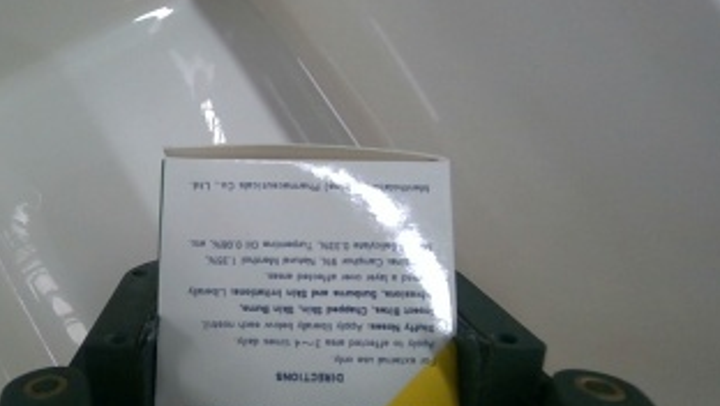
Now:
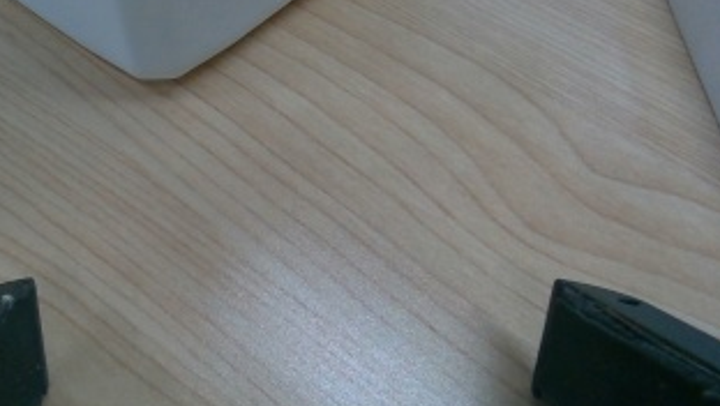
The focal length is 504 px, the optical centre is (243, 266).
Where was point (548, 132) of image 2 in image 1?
out of view
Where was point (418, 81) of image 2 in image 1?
out of view
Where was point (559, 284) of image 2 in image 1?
on the gripper
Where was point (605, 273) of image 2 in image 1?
out of view
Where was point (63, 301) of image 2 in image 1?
out of view
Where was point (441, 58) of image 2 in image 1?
out of view
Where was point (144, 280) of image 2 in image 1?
out of view
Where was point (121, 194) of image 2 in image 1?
out of view
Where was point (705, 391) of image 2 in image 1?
on the gripper
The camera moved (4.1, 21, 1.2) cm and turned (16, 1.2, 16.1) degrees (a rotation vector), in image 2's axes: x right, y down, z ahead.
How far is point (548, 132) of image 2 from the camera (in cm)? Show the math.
In image 1: out of view, so can't triangulate
Depth by eye: about 12.6 cm
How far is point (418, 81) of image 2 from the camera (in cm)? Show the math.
In image 1: out of view, so can't triangulate
Depth by eye: about 13.3 cm
